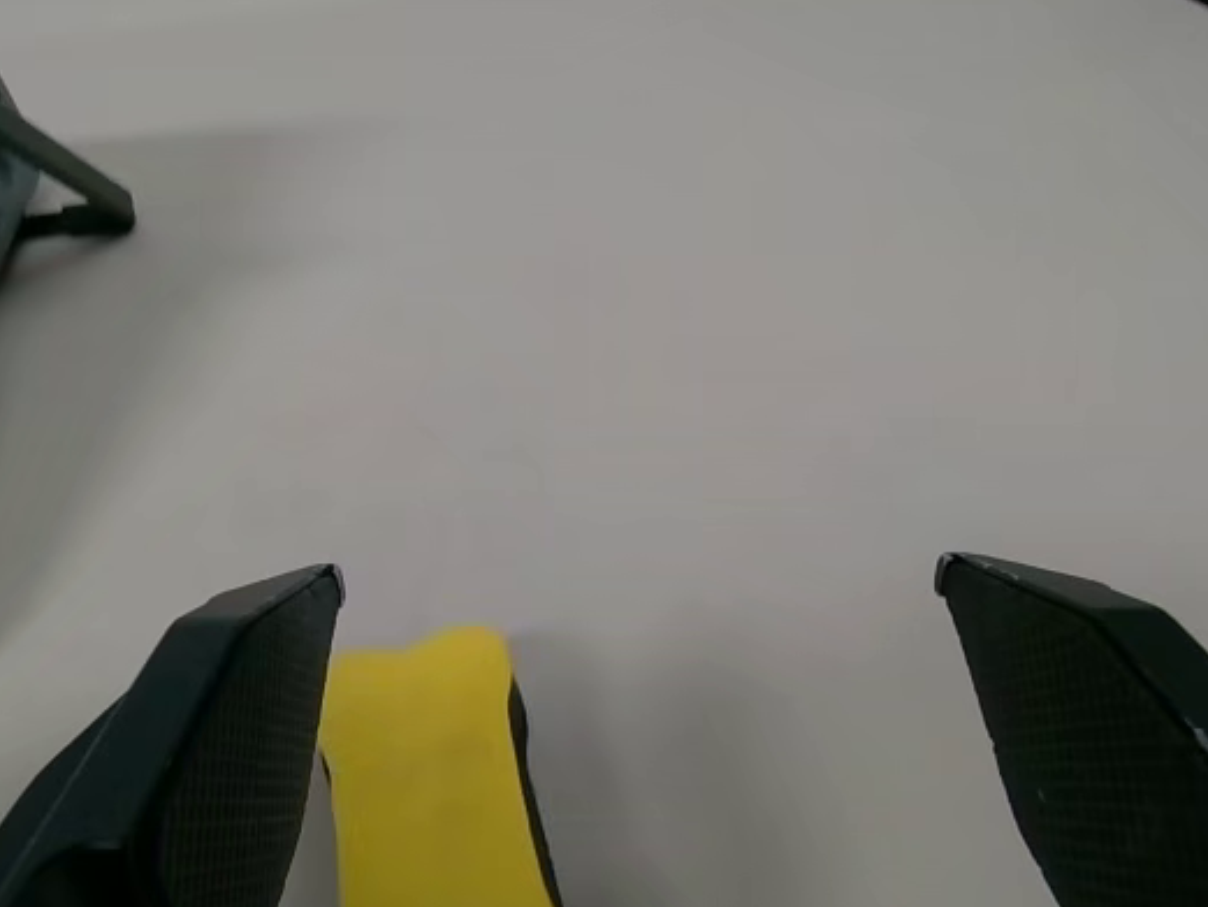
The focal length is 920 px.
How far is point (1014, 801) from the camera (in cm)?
9.0
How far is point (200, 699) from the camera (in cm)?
6.7
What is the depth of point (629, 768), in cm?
16.1
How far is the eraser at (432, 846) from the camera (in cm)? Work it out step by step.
True span ≈ 3.2 cm
Endpoints: (337, 853), (543, 838)
Apparent span = sqrt((543 - 337)^2 + (853 - 838)^2) = 207 px
Distance from the camera = focal length * true span / apparent span = 920 * 3.2 / 207 = 14.2 cm
